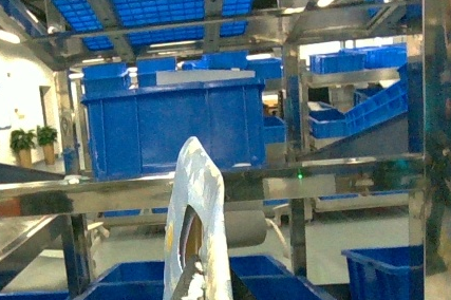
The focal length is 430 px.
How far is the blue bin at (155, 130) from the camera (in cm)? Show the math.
Actual size ≈ 32.3 cm
Opposite edges: (91, 136), (261, 121)
Size in the image = √((261 − 91)² + (136 − 121)²) = 171 px
Depth = focal length × actual size / size in the image = 430 × 32.3 / 171 = 81.2 cm
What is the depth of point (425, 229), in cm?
49.8
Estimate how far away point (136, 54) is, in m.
1.187
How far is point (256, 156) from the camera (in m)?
0.804
